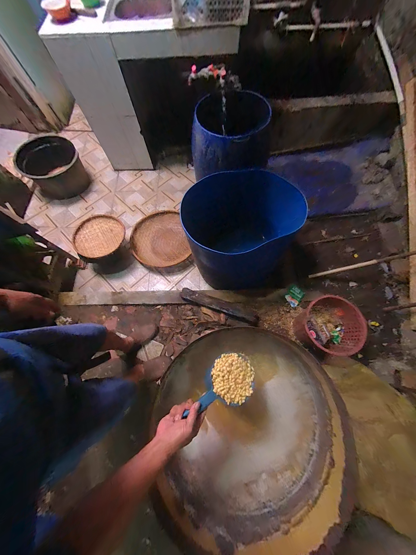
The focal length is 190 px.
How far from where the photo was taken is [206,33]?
39.39 inches

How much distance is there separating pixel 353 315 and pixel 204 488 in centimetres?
101.0

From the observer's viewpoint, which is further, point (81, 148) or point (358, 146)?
point (81, 148)

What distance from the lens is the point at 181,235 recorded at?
168.3 centimetres

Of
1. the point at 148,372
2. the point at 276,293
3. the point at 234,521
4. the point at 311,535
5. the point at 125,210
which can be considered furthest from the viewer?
the point at 125,210

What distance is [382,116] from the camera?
1275mm

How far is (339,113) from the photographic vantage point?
4.174 ft

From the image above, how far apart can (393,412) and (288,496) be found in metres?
0.737

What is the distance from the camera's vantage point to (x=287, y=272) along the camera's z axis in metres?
1.306

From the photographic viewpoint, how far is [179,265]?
151.0 cm

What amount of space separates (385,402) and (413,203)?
1235 mm

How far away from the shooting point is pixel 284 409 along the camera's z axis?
0.723m

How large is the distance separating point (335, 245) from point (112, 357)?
1697 mm

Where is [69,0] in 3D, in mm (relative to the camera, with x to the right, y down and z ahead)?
(-770, -1542, 1057)

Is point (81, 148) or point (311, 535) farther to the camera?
point (81, 148)

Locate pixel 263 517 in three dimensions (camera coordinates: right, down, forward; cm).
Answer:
(17.7, 76.2, 60.3)

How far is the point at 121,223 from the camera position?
1.491 m

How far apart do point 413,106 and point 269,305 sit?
1.618 m

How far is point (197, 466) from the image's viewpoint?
0.659m

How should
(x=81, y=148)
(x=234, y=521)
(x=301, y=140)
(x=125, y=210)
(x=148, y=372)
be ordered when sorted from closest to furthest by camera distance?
(x=234, y=521), (x=148, y=372), (x=301, y=140), (x=125, y=210), (x=81, y=148)

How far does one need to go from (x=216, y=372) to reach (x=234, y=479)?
17.44 inches

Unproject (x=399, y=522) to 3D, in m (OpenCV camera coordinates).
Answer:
(0.792, 1.014, 0.784)

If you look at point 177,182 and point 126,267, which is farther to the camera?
point 177,182
